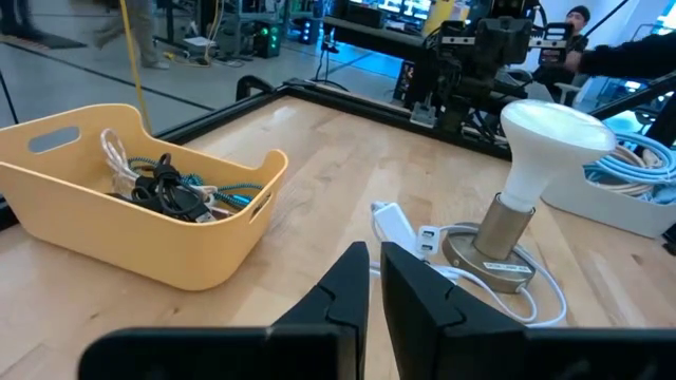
Query: depth check: the point at (209, 288) vs the point at (350, 235), which is farther
Result: The point at (350, 235)
Query: I'm trying to tell which is farther from the camera, the point at (542, 230) or the point at (216, 185).
Result: The point at (542, 230)
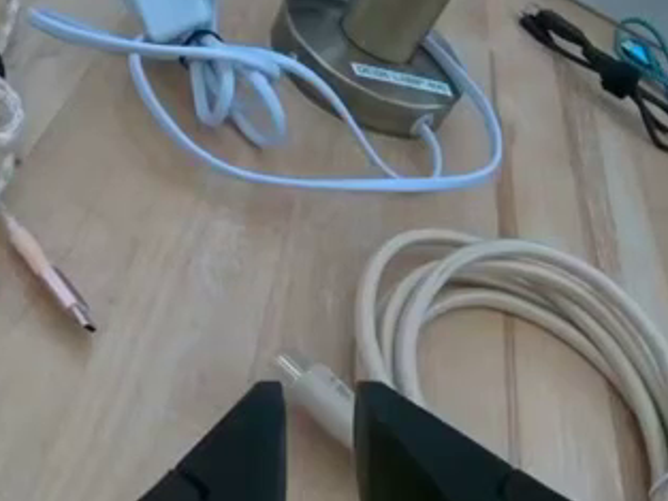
Query: depth check: the point at (530, 301) vs the point at (491, 3), which is farther
Result: The point at (491, 3)
Query: I'm trying to tell which is farther from the camera, the point at (188, 35) or the point at (252, 344).
Result: The point at (188, 35)
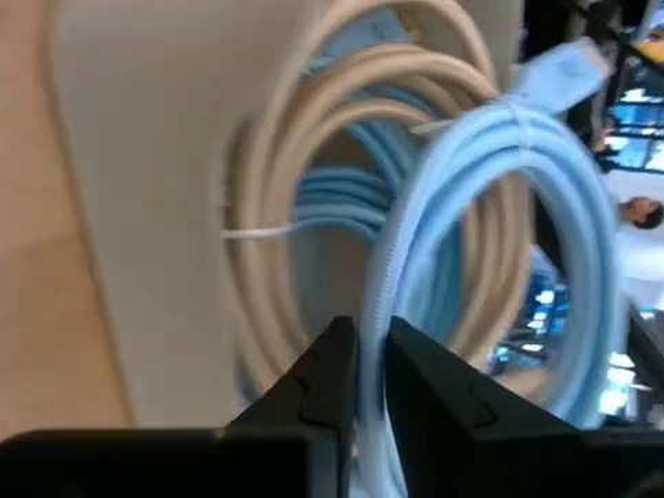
Query: depth check: the point at (129, 309) vs the point at (3, 316), which is farther
Result: The point at (129, 309)
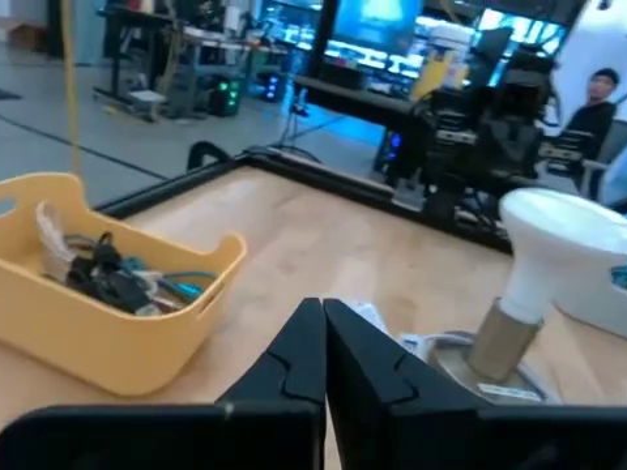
Query: depth check: the point at (105, 152) vs the point at (314, 65), which is farther
Result: The point at (105, 152)
